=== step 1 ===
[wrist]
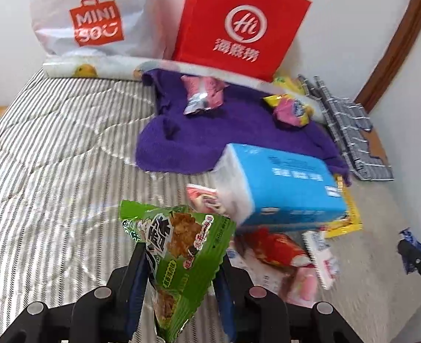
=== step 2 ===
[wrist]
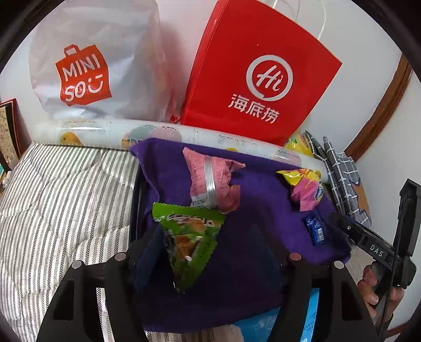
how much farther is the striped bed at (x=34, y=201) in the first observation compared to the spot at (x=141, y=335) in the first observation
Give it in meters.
0.04
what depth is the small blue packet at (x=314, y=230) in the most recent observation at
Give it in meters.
0.21
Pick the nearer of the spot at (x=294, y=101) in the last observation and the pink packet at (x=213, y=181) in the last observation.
pink packet at (x=213, y=181) in the last observation
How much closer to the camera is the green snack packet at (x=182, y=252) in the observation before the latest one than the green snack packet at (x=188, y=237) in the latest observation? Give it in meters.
0.04
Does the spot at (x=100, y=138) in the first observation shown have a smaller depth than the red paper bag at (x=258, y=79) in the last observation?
No
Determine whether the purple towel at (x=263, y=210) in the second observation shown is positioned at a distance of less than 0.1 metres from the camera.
No
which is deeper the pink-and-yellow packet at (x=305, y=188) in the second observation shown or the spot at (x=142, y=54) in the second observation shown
pink-and-yellow packet at (x=305, y=188) in the second observation shown
